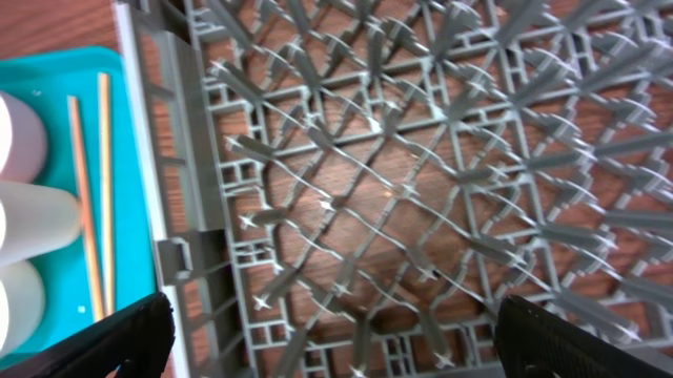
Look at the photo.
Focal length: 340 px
if the hand moves 7.6 cm straight ahead, does it still fall short of the small white cup at pixel column 40, row 221
A) Yes
B) No
Answer: A)
Calculate the end-effector-frame translation, excluding approach, that aligns the gripper with the grey dish rack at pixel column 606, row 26.
A) right by 21.9 cm, down by 7.6 cm
B) right by 21.9 cm, up by 7.6 cm
C) left by 21.9 cm, down by 7.6 cm
D) left by 21.9 cm, up by 7.6 cm
Answer: B)
Need to align with the teal tray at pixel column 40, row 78: what's my horizontal and vertical correction?
A) right by 30.1 cm, up by 3.0 cm
B) right by 30.1 cm, down by 3.0 cm
C) left by 30.1 cm, down by 3.0 cm
D) left by 30.1 cm, up by 3.0 cm
Answer: D)
How far into the scene is the grey dish rack, counting from the camera?
A) 27.4 cm
B) 16.6 cm
C) 45.2 cm
D) 74.6 cm
Answer: A)
What's the remaining forward stroke to the teal tray?
A) 10.9 cm
B) 46.3 cm
C) 28.6 cm
D) 17.7 cm
Answer: C)
For the small white cup at pixel column 40, row 221, what's the left/right correction for the gripper?
A) right by 24.3 cm
B) left by 24.3 cm
Answer: B)
